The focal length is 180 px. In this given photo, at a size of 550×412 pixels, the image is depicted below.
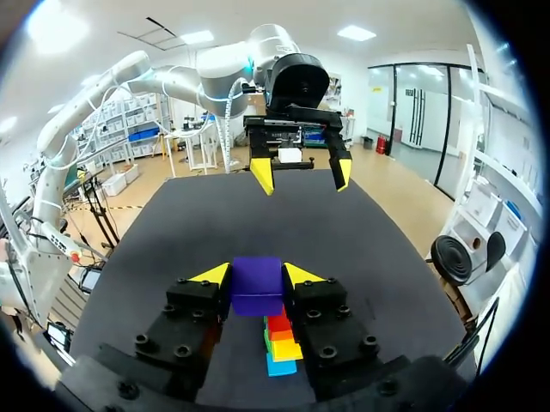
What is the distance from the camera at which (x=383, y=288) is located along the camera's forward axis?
0.227 meters

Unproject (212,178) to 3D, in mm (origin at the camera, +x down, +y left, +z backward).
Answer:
(-71, 173, -608)

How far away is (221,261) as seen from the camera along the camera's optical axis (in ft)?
1.005

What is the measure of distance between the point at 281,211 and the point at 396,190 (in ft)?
8.190

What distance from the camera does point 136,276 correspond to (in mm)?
255

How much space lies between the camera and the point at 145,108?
3208 millimetres

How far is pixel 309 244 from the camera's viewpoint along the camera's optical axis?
0.338 meters

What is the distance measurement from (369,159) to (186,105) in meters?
4.188

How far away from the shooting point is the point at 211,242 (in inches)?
13.66

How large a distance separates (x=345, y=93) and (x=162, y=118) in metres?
4.521

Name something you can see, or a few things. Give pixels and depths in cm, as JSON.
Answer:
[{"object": "purple cube", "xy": [256, 286], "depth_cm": 9.0}]

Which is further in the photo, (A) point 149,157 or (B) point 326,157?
(A) point 149,157

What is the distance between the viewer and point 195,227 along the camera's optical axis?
38.7 centimetres

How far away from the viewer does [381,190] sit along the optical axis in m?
2.121

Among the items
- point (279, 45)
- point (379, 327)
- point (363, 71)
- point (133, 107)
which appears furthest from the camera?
point (363, 71)

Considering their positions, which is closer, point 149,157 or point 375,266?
point 375,266

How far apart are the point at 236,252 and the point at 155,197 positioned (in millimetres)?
362

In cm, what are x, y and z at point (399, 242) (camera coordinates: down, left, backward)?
(9.6, -30.3, -31.3)
